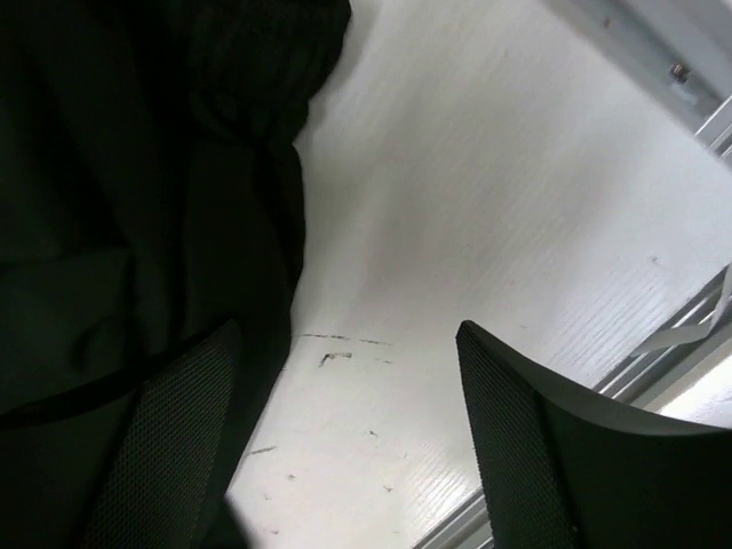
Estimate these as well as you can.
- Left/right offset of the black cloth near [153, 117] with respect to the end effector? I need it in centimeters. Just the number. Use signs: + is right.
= -5.5
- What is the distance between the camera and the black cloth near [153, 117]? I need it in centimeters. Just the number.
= 12.8
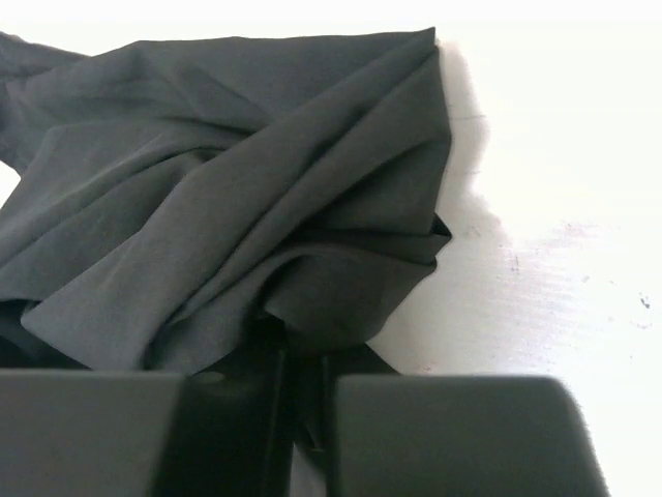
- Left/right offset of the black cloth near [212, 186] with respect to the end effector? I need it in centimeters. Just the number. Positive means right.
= -2.4
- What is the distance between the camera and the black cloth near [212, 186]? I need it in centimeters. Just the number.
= 10.3
